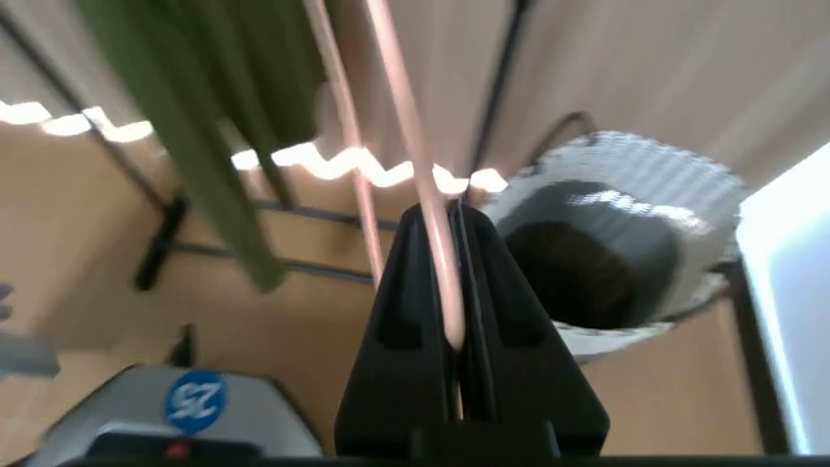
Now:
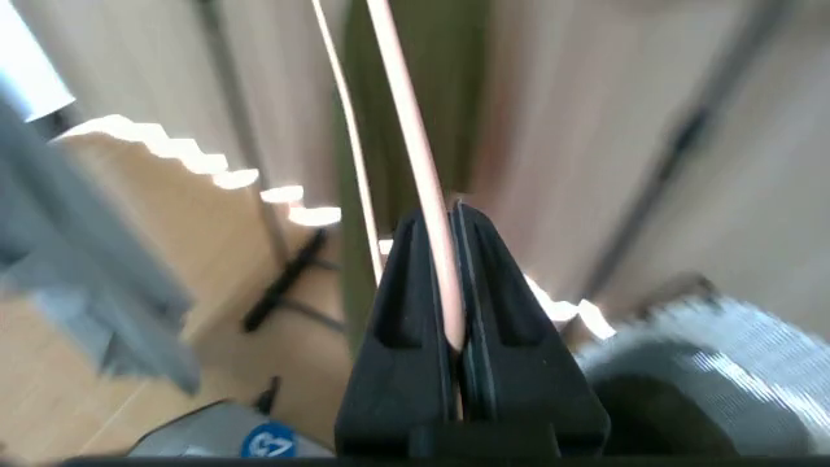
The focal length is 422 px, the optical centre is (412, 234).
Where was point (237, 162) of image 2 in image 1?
[59, 106]
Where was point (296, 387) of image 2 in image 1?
[215, 327]
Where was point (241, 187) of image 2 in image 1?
[80, 133]
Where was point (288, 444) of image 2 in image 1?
[216, 386]
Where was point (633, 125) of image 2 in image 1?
out of view
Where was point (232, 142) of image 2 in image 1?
[38, 76]
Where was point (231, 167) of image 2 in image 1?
[54, 114]
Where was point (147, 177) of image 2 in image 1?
out of view
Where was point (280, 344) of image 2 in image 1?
[184, 291]
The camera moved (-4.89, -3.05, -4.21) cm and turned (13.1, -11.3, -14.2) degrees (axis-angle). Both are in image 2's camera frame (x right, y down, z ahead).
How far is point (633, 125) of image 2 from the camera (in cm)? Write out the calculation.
In image 1: out of view, so can't triangulate
Depth ≈ 82.0 cm
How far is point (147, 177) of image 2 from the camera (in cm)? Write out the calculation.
In image 1: out of view, so can't triangulate
Depth ≈ 140.6 cm
